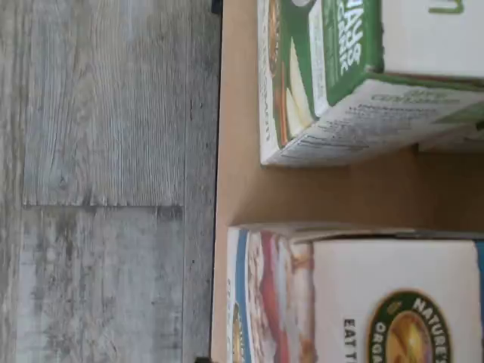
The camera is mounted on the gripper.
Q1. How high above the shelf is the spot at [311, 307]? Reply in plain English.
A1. Its height is 8 in.

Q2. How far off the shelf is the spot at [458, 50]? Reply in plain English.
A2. Its height is 8 in.

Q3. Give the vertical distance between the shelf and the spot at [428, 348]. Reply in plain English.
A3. Its height is 8 in.

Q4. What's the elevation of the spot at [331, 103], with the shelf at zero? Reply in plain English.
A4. It's 7 in up.

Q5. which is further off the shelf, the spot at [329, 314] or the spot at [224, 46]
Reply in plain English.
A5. The spot at [329, 314] is higher.

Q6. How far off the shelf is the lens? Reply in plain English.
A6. It's 12 in up.

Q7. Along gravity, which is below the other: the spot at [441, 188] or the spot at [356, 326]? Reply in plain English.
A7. It's the spot at [441, 188].

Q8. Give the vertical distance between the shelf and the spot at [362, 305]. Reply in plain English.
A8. It's 8 in up.

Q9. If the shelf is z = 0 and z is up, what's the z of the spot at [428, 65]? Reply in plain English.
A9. It's 8 in up.

